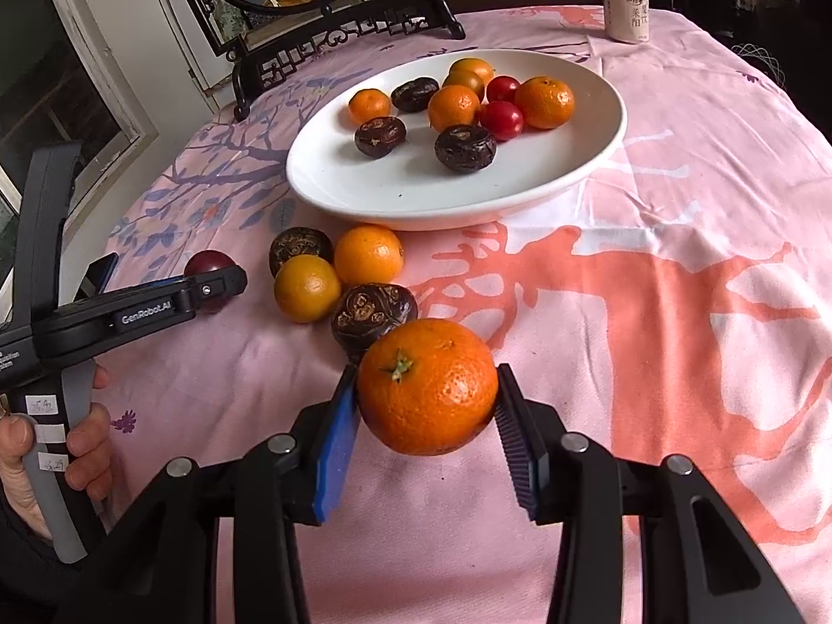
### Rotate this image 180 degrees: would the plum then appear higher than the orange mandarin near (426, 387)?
No.

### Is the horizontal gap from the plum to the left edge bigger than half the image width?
No.

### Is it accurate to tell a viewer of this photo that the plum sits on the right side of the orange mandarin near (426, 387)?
No.

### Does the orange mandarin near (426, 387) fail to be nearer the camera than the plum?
No.

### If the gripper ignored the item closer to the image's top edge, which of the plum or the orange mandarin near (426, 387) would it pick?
The orange mandarin.

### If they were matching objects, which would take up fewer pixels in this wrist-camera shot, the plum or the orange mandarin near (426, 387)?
The plum.

